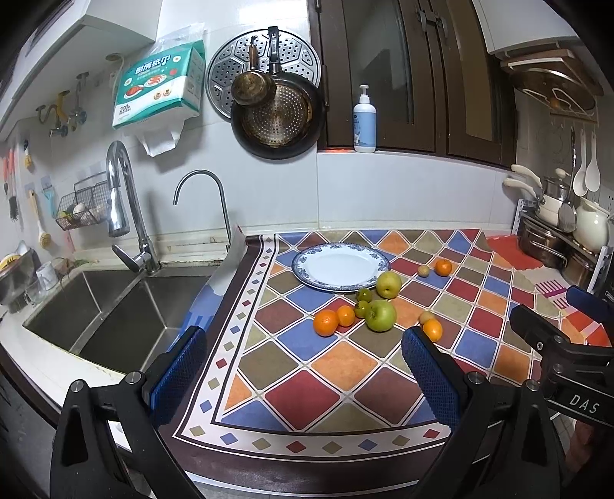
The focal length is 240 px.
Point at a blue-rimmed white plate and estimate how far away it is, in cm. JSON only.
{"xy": [340, 267], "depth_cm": 52.8}
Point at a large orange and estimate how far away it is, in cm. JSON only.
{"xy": [325, 321], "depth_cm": 33.6}
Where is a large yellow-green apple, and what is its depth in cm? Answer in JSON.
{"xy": [380, 318], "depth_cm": 32.8}
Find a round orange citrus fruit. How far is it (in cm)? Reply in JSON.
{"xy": [431, 328], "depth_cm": 30.7}
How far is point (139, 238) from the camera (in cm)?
54.1
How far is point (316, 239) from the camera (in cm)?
61.9
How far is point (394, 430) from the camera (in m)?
0.20
